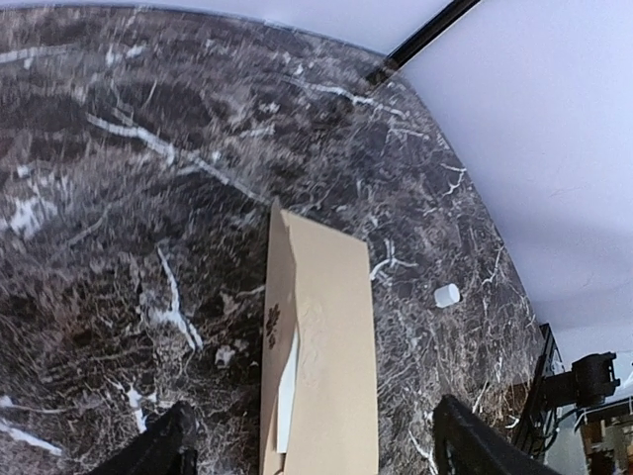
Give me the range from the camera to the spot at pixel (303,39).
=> approximately 46.3 cm
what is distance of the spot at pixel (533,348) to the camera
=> approximately 53.0 cm
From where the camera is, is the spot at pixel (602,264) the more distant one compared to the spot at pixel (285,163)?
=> yes
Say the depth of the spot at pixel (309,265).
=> approximately 28.0 cm
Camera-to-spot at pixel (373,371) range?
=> approximately 27.4 cm
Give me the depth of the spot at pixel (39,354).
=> approximately 14.0 cm
